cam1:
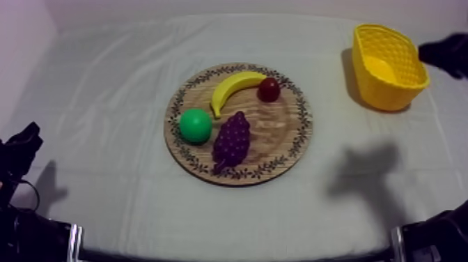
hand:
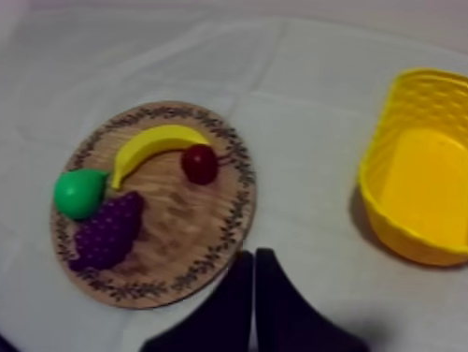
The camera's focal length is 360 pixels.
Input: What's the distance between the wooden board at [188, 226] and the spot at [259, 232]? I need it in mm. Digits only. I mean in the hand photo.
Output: 90
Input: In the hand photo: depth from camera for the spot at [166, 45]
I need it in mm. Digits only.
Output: 626
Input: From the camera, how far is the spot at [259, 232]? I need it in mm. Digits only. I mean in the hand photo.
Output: 434
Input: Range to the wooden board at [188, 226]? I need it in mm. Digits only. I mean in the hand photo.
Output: 453
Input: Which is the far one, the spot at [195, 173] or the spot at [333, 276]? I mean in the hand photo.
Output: spot at [195, 173]
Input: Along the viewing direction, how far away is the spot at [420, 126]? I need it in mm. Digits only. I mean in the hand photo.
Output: 449
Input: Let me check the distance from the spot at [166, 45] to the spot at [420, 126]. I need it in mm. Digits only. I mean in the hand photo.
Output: 451
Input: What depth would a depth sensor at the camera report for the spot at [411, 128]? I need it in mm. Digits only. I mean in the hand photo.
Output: 450
